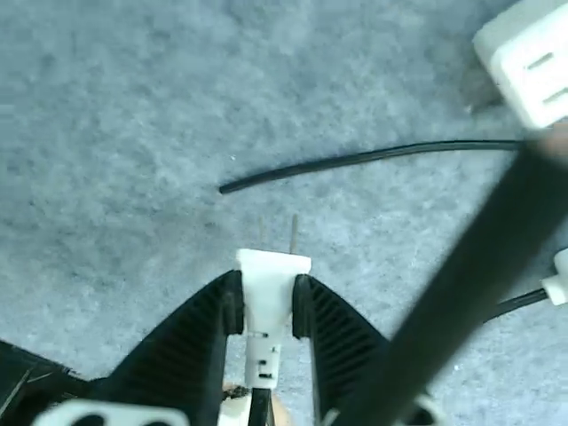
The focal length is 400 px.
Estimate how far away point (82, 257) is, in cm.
17.9
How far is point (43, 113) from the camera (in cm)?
13.9
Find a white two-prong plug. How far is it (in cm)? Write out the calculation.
Position in the image: (270, 264)
Opposite edges: (259, 387), (274, 252)
Size in pixels = sqrt((274 - 259)^2 + (387 - 252)^2) = 136 px
Physical size ≈ 4.3 cm
Depth = focal length * physical size / size in pixels = 400 * 4.3 / 136 = 12.6 cm
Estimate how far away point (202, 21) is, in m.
0.119
